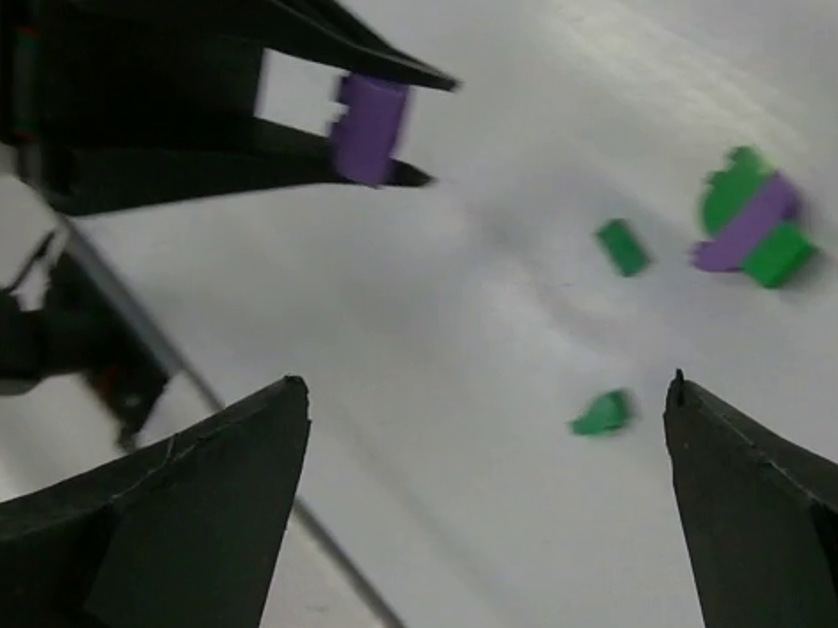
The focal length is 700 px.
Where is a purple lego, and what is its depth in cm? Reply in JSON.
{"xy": [366, 132], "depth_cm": 22.5}
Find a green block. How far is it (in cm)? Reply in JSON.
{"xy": [615, 235], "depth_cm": 40.9}
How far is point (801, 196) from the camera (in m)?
0.365
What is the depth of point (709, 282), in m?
0.390
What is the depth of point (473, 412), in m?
0.471
